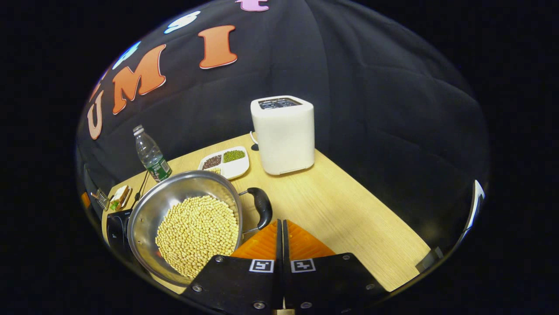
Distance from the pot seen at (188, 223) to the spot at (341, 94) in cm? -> 79 cm
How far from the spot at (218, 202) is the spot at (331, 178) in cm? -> 23 cm
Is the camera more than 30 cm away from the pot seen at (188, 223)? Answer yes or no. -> no
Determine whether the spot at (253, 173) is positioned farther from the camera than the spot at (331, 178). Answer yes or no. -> yes
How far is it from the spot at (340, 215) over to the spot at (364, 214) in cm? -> 4 cm
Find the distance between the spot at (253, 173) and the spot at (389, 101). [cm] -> 60 cm
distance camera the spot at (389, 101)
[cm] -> 39 cm
